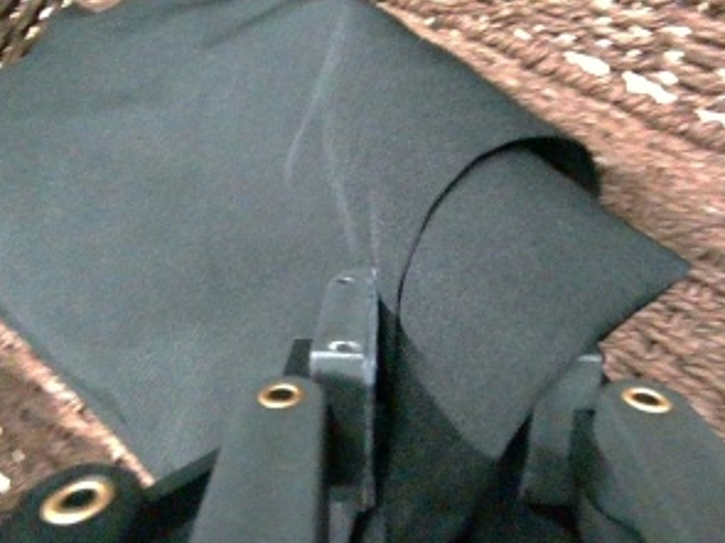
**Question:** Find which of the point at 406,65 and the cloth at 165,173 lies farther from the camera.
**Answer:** The cloth at 165,173

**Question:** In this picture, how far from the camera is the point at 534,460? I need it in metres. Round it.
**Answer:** About 0.07 m

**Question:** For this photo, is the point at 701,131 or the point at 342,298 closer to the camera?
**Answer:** The point at 342,298

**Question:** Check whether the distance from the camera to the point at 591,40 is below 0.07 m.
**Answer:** No

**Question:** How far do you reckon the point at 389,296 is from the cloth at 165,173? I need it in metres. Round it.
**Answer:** About 0.10 m

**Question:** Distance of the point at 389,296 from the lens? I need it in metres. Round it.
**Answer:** About 0.09 m

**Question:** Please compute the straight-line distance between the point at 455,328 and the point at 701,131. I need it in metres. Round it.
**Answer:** About 0.14 m

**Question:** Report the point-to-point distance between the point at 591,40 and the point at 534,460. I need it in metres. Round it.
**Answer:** About 0.15 m

